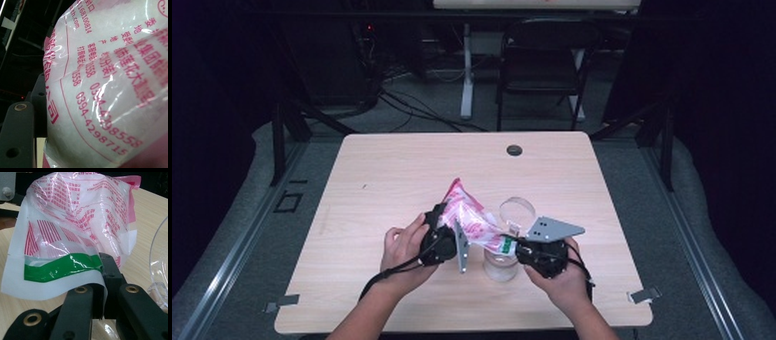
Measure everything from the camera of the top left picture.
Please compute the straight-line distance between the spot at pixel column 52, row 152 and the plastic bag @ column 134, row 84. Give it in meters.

about 0.057 m

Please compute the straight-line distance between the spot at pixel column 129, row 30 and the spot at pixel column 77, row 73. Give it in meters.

about 0.036 m

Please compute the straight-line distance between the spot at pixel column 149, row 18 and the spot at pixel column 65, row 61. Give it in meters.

about 0.049 m

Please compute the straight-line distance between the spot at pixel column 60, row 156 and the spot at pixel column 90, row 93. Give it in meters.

about 0.038 m

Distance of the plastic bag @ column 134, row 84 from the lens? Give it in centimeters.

about 5.9 cm

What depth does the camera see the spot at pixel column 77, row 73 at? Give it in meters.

about 0.074 m

